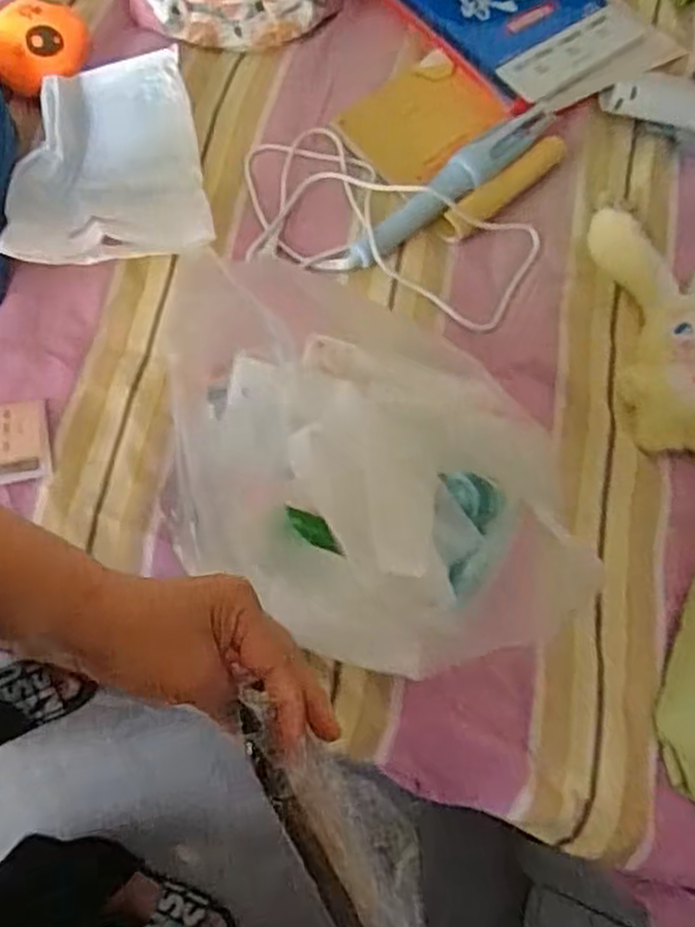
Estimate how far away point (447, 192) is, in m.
0.817
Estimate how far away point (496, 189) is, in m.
0.842
